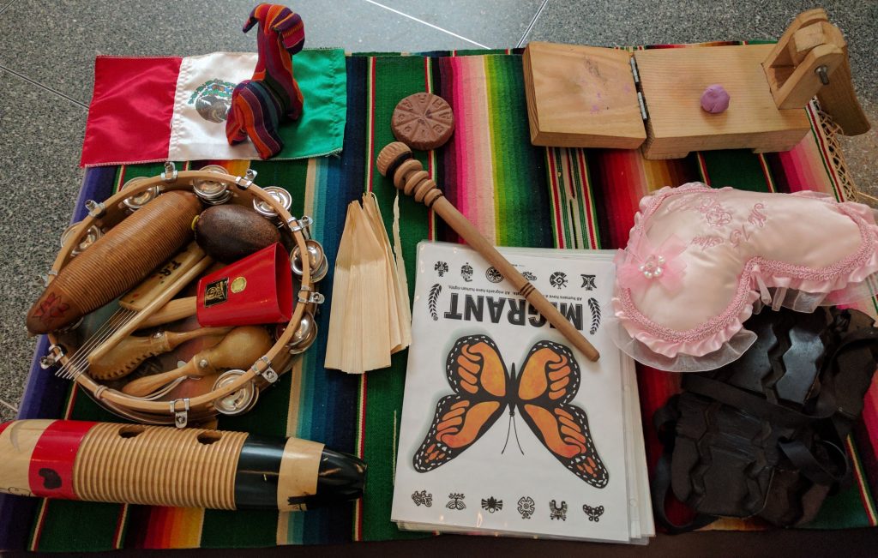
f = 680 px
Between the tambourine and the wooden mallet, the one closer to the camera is the tambourine.
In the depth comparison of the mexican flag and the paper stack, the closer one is the paper stack.
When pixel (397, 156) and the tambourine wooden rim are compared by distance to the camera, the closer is the tambourine wooden rim.
